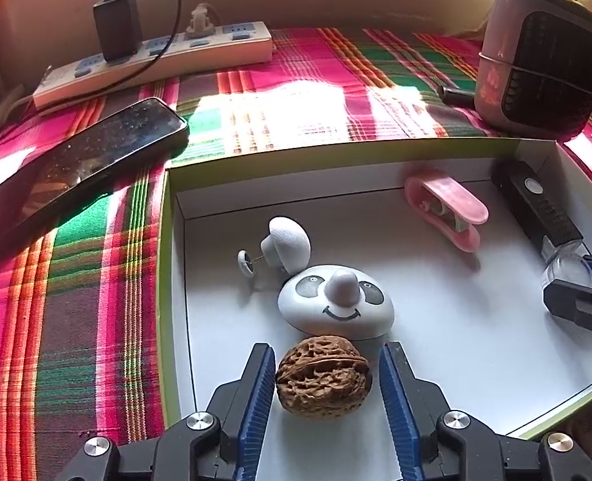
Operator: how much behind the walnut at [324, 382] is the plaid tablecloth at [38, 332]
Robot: 39 millimetres.
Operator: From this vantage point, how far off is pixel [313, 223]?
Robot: 179 millimetres.
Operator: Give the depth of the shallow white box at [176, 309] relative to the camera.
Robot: 133 millimetres.
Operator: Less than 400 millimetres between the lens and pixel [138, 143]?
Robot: Yes.
